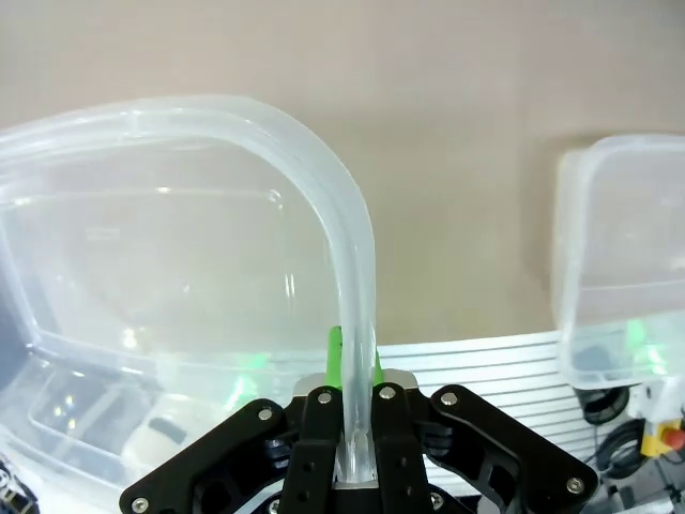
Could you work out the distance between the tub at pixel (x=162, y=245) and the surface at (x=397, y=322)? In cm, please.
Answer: about 24.7 centimetres
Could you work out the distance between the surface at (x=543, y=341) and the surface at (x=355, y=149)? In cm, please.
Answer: about 41.2 centimetres
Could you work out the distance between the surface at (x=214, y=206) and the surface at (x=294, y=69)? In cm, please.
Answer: about 14.2 centimetres
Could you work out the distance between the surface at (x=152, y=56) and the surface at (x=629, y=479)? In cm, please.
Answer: about 106.2 centimetres
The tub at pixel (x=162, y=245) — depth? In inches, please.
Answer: about 13.5 inches
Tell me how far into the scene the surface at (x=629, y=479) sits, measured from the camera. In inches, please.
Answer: about 22.0 inches
